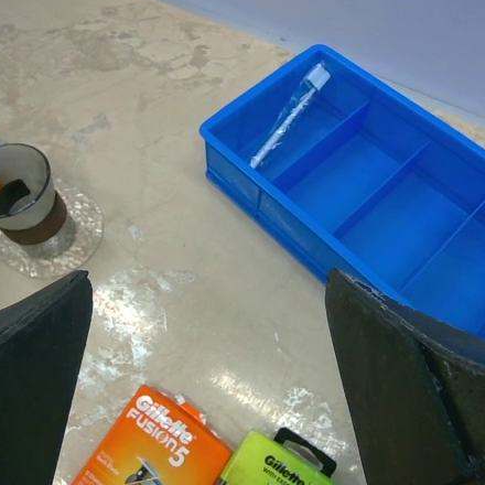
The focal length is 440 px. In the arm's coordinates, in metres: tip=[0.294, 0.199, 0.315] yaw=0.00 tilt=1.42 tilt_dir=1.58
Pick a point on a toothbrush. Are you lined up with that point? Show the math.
Toothbrush: at (316, 77)
Where the gripper would land if lowered straight down: (220, 409)
Error right in the image ≈ 0.118 m
Error up in the image ≈ 0.352 m
Image right, in the arm's axes = (cos(yaw), sin(yaw)) = (cos(0.00), sin(0.00)) = (1.000, 0.000)
Image up, in the arm's axes = (-sin(yaw), cos(yaw)) = (0.000, 1.000)
Move = error right × image right + error up × image up = 0.118 × (1.000, 0.000) + 0.352 × (0.000, 1.000) = (0.118, 0.352) m
Goal = tip + move = (0.294, 0.199) + (0.118, 0.352) = (0.412, 0.551) m
Length of the move = √(0.118² + 0.352²) = 0.371 m
Lined up (within 0.02 m)? 0.371 ≥ 0.02, so no
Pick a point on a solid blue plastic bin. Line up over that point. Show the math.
Solid blue plastic bin: at (429, 184)
Where the gripper would land if lowered straight down: (220, 409)
Error right in the image ≈ 0.249 m
Error up in the image ≈ 0.244 m
Image right, in the arm's axes = (cos(yaw), sin(yaw)) = (cos(0.00), sin(0.00)) = (1.000, 0.000)
Image up, in the arm's axes = (-sin(yaw), cos(yaw)) = (0.000, 1.000)
Move = error right × image right + error up × image up = 0.249 × (1.000, 0.000) + 0.244 × (0.000, 1.000) = (0.249, 0.244) m
Goal = tip + move = (0.294, 0.199) + (0.249, 0.244) = (0.543, 0.443) m
Length of the move = √(0.249² + 0.244²) = 0.349 m
Lined up before moving (within 0.02 m)? 0.349 ≥ 0.02, so no
